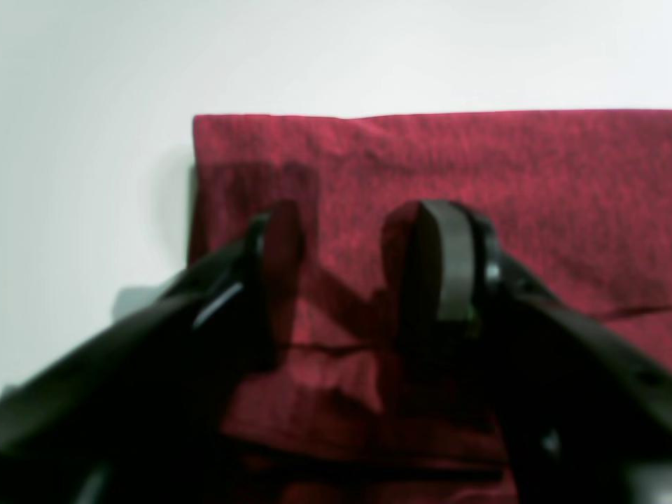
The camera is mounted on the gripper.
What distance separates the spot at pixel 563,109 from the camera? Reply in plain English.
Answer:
The spot at pixel 563,109 is at a depth of 12 cm.
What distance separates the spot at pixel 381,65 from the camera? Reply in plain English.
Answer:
The spot at pixel 381,65 is at a depth of 12 cm.
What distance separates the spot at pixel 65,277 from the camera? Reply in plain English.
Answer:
The spot at pixel 65,277 is at a depth of 12 cm.
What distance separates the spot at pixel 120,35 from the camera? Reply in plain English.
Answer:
The spot at pixel 120,35 is at a depth of 12 cm.
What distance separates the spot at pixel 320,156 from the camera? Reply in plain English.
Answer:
The spot at pixel 320,156 is at a depth of 12 cm.
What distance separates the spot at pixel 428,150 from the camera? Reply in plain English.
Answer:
The spot at pixel 428,150 is at a depth of 12 cm.
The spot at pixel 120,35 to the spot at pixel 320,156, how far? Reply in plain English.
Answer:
The segment joining the spot at pixel 120,35 and the spot at pixel 320,156 has a length of 7 cm.
